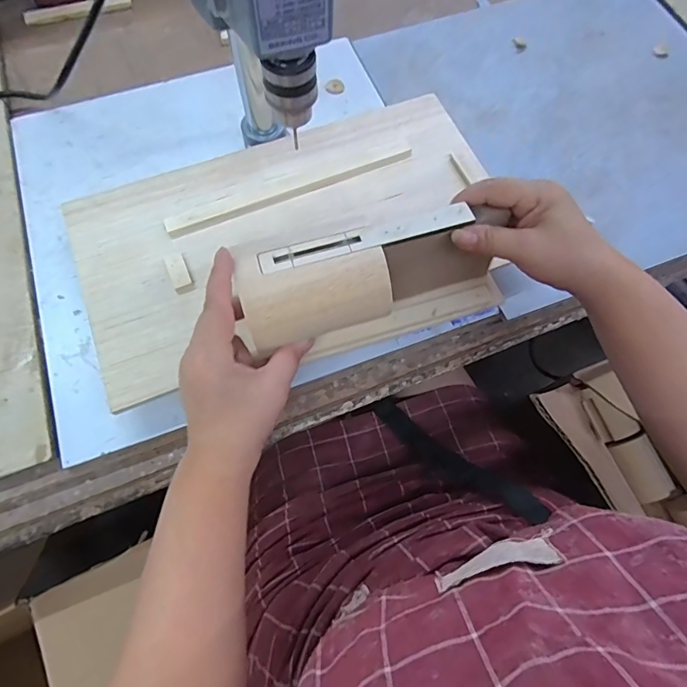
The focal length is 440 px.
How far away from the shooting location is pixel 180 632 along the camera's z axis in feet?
0.785

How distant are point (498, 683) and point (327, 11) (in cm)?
30.4

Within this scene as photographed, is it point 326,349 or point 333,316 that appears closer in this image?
point 333,316

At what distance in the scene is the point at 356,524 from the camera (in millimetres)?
418

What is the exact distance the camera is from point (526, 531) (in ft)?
0.839

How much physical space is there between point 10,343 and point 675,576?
48.8 cm

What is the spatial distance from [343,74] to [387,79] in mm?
52

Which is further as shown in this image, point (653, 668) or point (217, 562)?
point (217, 562)

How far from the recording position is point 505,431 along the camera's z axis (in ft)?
1.635

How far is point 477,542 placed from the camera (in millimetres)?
300

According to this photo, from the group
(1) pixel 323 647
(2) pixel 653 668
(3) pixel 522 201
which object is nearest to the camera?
(2) pixel 653 668

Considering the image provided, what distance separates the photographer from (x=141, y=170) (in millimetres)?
465

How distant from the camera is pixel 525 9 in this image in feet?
1.811

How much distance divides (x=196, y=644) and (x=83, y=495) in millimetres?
188

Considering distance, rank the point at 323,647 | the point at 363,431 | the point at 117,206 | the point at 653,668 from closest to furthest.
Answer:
the point at 653,668 < the point at 323,647 < the point at 117,206 < the point at 363,431

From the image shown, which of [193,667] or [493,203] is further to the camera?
[493,203]

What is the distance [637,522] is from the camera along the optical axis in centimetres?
22.7

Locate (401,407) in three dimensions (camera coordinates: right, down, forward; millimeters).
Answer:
(67, 74, 512)

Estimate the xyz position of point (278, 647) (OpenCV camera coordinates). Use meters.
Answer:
(-0.050, 0.231, 0.336)

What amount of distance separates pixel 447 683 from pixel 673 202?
1.654 ft

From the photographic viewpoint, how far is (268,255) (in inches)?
11.61

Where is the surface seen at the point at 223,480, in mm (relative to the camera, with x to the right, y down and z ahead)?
(-73, 84, 270)

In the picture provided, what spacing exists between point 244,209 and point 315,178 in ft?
0.240
